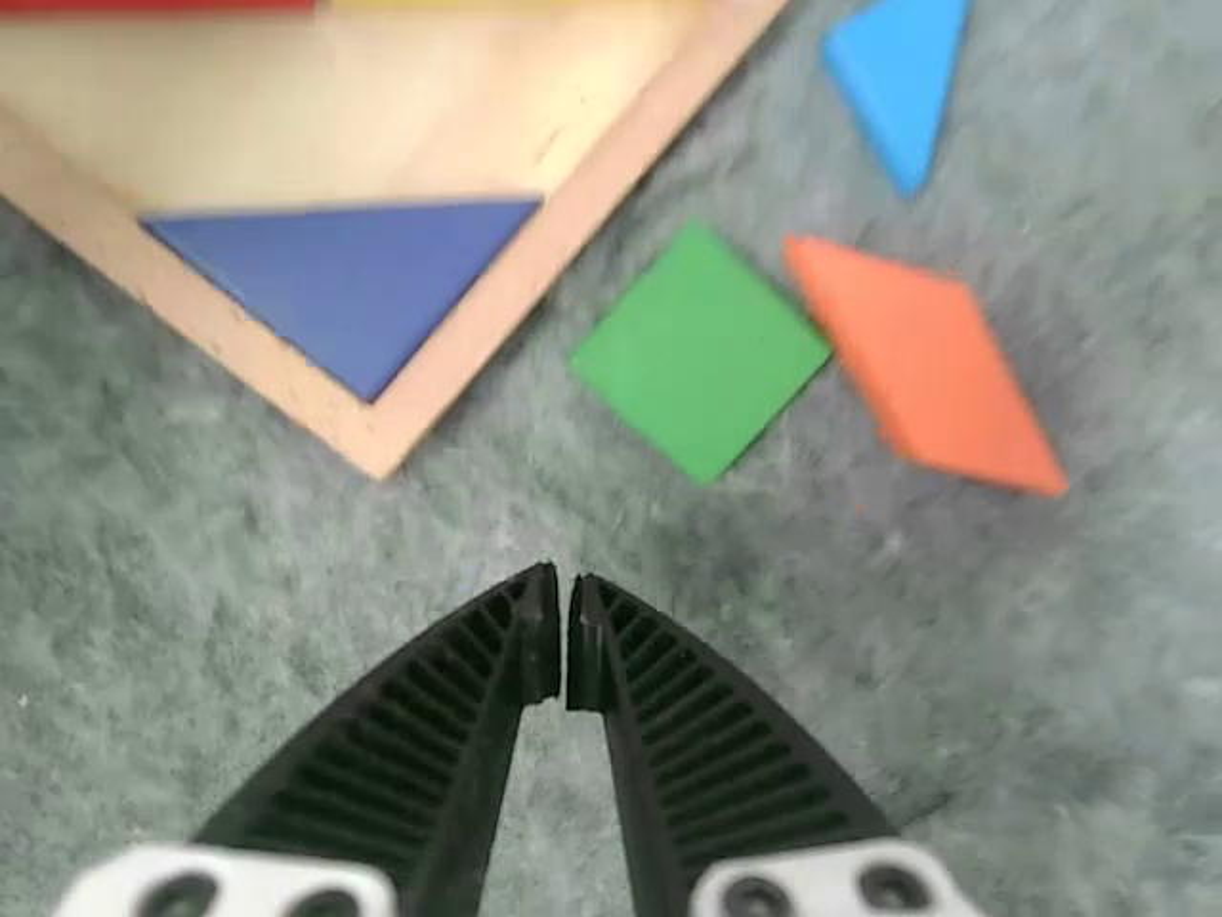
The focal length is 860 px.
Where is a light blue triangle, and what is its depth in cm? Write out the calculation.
Location: (900, 65)
Endpoints: (833, 75), (945, 100)
Size in the image = √((945 - 833)² + (100 - 75)²) = 115 px
True size ≈ 2.1 cm
Depth = focal length × true size / size in the image = 860 × 2.1 / 115 = 15.7 cm
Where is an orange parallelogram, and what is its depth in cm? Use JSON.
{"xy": [927, 362], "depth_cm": 16.3}
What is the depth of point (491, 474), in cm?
16.4
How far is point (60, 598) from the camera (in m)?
0.155
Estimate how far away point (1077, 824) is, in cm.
18.8
